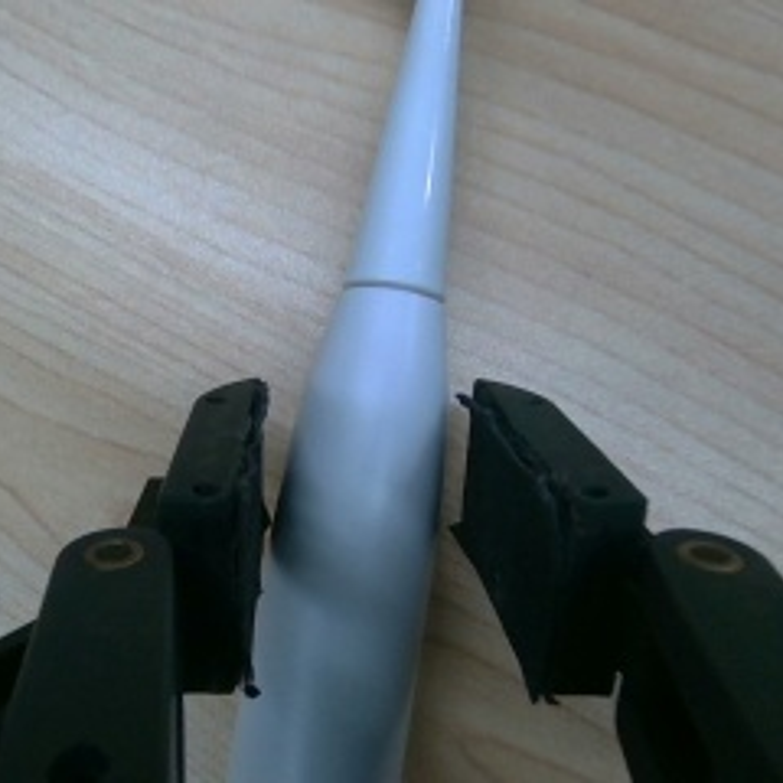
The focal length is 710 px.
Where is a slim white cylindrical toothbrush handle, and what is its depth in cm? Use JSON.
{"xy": [344, 608], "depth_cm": 8.6}
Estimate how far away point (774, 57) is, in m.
0.12
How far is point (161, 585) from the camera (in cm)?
6.4
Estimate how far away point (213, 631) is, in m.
0.07
